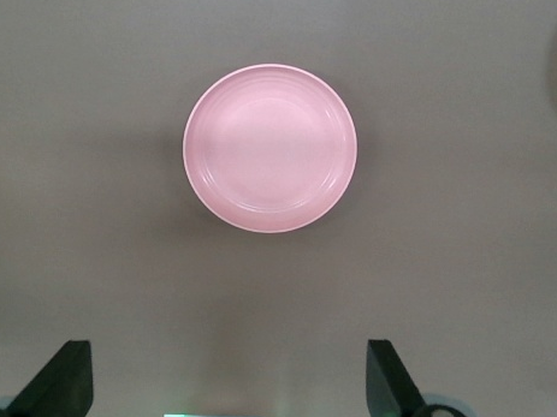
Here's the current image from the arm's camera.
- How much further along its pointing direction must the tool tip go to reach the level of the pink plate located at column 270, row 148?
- 39.4 cm.
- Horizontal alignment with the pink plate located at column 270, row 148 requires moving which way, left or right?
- Right.
